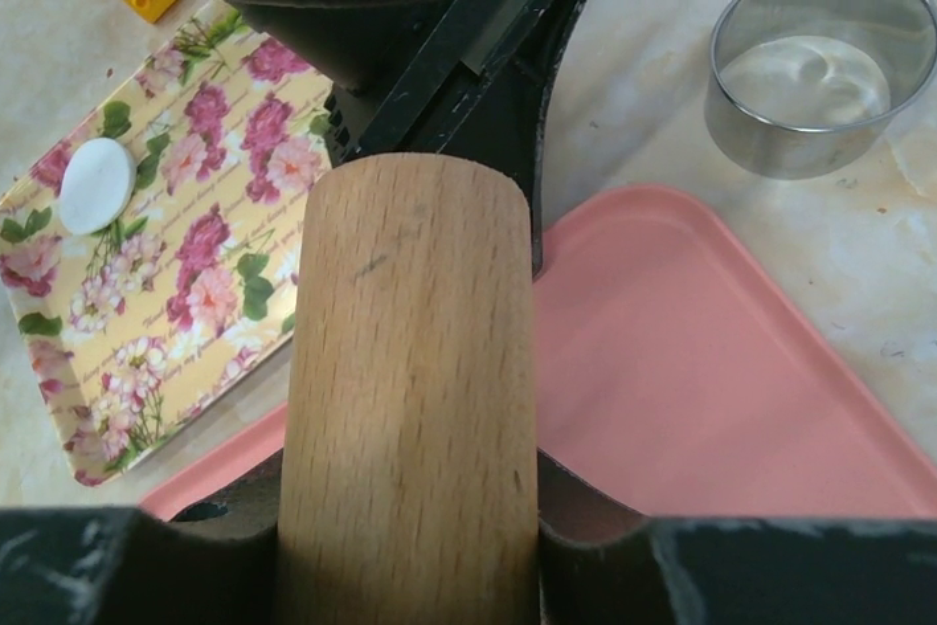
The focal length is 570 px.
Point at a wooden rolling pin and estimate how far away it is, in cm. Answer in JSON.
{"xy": [406, 517], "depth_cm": 6.8}
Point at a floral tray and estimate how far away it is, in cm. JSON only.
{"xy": [154, 301], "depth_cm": 31.1}
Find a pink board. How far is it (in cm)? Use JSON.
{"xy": [711, 416], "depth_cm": 21.1}
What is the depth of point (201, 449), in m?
0.28
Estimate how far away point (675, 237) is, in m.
0.23
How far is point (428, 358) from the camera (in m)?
0.07
